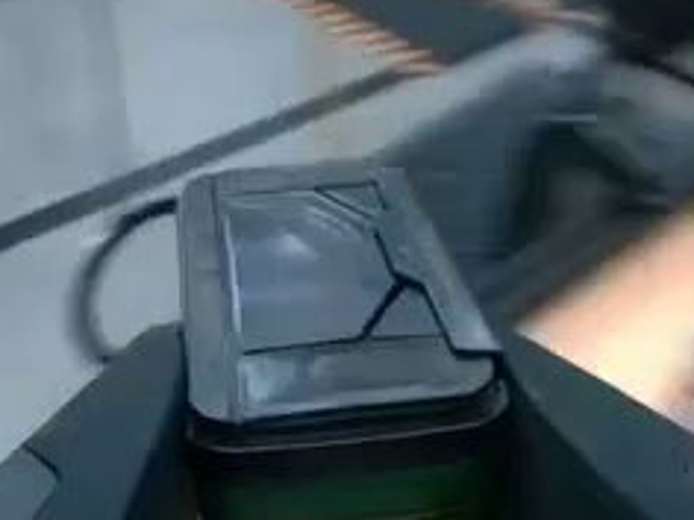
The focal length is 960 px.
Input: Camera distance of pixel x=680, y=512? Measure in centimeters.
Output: 6.8cm or so.
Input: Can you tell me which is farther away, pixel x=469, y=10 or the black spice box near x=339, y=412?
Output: Probably pixel x=469, y=10.
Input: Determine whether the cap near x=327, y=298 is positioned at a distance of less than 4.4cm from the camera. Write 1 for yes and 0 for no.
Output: 0
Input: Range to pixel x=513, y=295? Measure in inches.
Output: Approximately 16.7in.
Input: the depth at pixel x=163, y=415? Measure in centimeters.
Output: Somewhere near 8.0cm.
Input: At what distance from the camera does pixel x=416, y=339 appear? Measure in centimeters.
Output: 9.5cm or so.
